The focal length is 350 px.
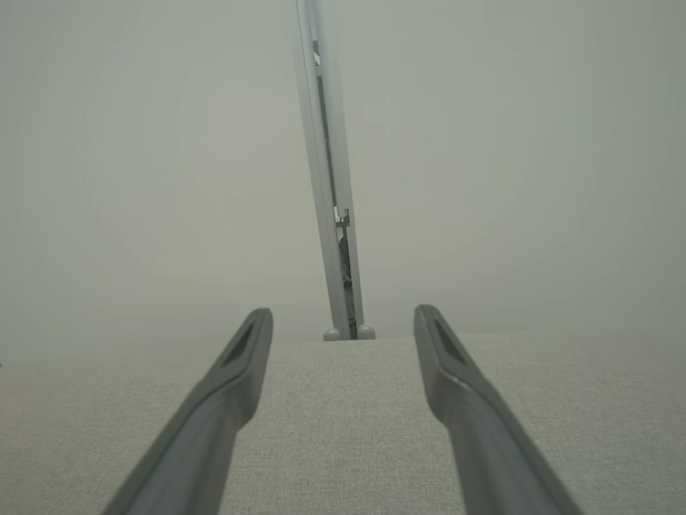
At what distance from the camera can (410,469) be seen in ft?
0.828

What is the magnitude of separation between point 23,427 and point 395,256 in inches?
23.55

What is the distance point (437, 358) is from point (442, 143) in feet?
2.011

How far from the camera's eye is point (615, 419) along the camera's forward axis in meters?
0.283

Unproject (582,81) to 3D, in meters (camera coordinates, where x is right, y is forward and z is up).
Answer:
(0.385, 0.582, 0.283)

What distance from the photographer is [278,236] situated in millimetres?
705

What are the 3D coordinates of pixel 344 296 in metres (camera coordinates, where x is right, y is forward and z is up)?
(0.003, 0.745, -0.084)

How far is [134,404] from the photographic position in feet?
1.200

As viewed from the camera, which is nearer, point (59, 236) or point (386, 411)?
point (386, 411)

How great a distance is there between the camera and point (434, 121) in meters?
0.624

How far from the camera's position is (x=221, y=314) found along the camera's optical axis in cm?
76.6

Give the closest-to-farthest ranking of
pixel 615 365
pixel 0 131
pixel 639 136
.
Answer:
pixel 615 365, pixel 639 136, pixel 0 131

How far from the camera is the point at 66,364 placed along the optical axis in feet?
1.622

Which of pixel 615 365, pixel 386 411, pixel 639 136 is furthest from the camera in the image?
pixel 639 136

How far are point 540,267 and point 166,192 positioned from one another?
74.4 cm

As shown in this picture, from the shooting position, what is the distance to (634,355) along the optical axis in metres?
0.374

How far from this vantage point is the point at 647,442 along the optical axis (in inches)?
10.15

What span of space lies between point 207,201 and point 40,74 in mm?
373

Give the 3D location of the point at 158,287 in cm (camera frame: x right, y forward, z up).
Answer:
(-40.2, 75.8, -6.5)

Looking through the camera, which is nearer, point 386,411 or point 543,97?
point 386,411

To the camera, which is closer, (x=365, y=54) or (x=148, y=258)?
(x=365, y=54)

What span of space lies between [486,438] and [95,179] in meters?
0.841

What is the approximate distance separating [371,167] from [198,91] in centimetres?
33.4
